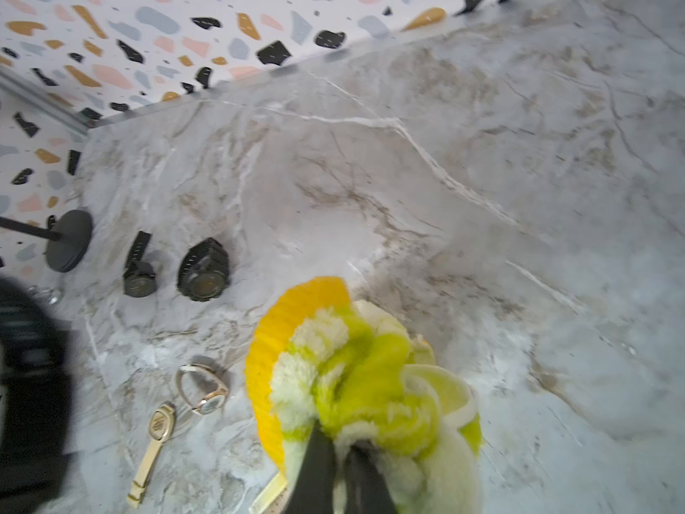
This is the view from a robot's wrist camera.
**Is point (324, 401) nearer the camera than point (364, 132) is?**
Yes.

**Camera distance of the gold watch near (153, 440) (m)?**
0.360 metres.

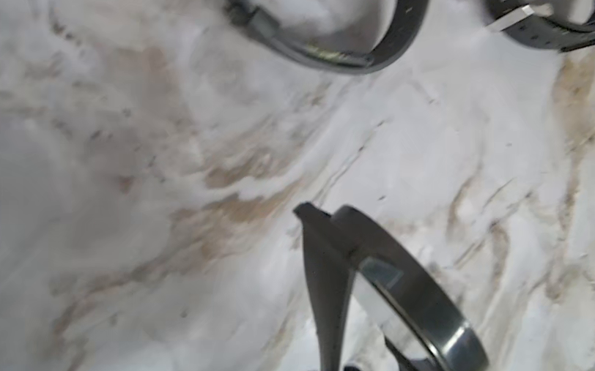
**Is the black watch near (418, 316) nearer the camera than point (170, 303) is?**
Yes.

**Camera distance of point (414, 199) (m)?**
0.178 metres.

